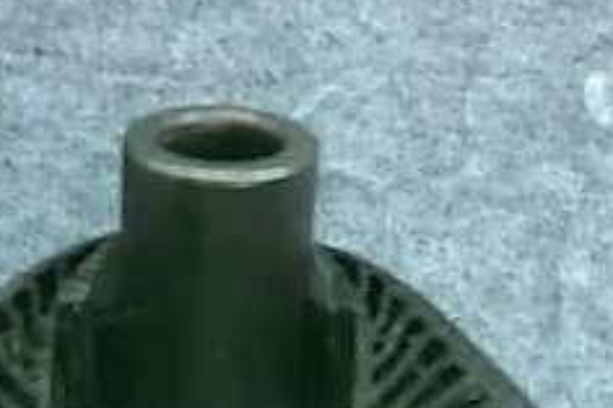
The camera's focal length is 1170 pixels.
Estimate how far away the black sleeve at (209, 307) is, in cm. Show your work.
Real size ≈ 2.1 cm
Endpoints: (89, 295), (312, 318)
Size in the image = √((312 − 89)² + (318 − 295)²) = 224 px
Depth = focal length × real size ÷ size in the image = 1170 × 2.1 ÷ 224 = 11.0 cm
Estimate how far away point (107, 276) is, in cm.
11.5
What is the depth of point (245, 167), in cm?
10.5
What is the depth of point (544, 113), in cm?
20.1
